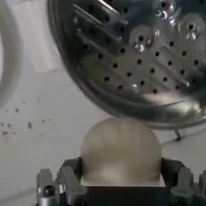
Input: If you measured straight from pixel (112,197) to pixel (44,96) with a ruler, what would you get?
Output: 374 millimeters
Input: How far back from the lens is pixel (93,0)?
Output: 304 millimeters
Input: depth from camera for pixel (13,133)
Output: 522 millimeters
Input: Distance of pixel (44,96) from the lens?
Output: 499 millimeters
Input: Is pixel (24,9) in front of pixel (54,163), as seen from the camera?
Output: Yep
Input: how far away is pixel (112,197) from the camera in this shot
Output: 154 millimeters
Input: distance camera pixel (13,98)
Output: 495 millimeters
